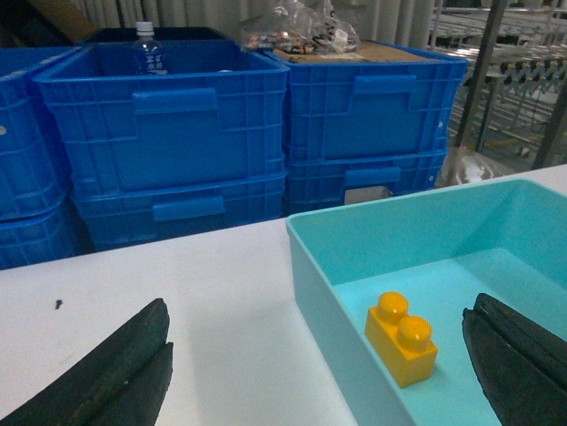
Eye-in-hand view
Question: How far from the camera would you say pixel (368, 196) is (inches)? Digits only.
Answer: 26

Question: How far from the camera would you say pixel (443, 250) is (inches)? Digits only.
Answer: 18

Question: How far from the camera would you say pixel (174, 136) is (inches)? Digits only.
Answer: 19

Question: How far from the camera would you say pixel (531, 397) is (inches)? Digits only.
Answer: 3

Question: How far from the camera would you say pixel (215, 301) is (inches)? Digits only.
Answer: 16

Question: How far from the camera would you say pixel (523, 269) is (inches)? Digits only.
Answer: 17

